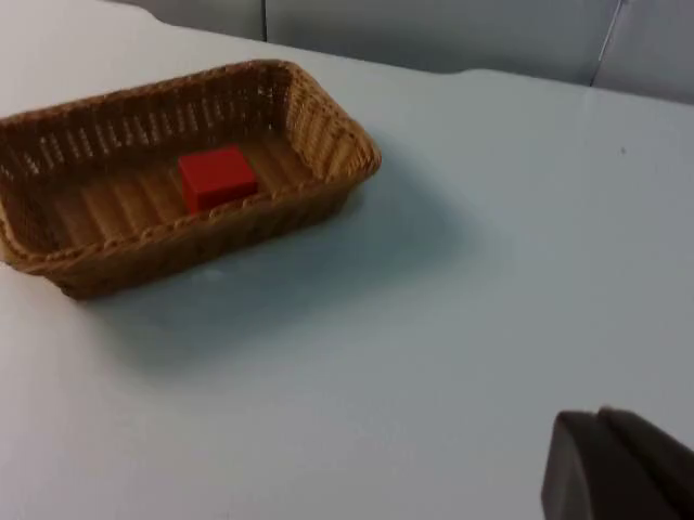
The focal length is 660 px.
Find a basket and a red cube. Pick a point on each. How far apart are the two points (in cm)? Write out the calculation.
Basket: pixel (94, 219), depth: about 55.5 cm
Red cube: pixel (218, 178), depth: about 55.0 cm
Offset in the image plane: about 10.9 cm
Depth offset = 55.5 - 55.0 = 0.5 cm
Total distance = sqrt(offset in the image plane^2 + depth offset^2) = sqrt(10.9^2 + 0.5^2) = 10.9 cm
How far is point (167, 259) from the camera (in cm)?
50.1
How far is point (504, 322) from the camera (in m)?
0.505
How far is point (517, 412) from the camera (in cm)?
45.1
